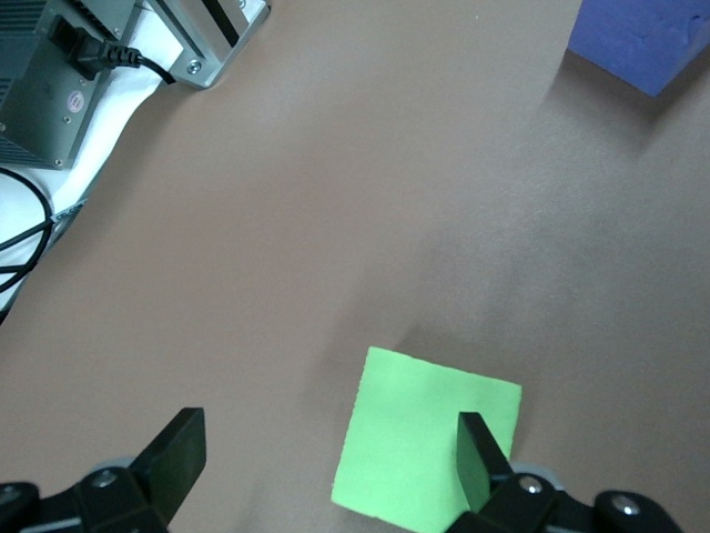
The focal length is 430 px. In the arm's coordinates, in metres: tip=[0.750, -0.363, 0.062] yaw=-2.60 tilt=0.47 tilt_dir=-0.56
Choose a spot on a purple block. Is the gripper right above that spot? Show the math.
Purple block: pixel (646, 42)
Spot straight below the gripper: (367, 428)
Error right in the picture ≈ 0.159 m
Error up in the picture ≈ 0.185 m
Picture right, in the arm's axes = (cos(yaw), sin(yaw)) = (cos(-2.60), sin(-2.60)) = (-0.857, -0.516)
Picture up, in the arm's axes = (-sin(yaw), cos(yaw)) = (0.516, -0.857)
Move = error right × picture right + error up × picture up = 0.159 × (-0.857, -0.516) + 0.185 × (0.516, -0.857) = (-0.041, -0.241) m
Target = tip + move = (0.750, -0.363) + (-0.041, -0.241) = (0.709, -0.604) m
Distance to move = √((-0.041)² + (-0.241)²) = 0.244 m
Lined up (within 0.02 m)? 0.244 ≥ 0.02, so no
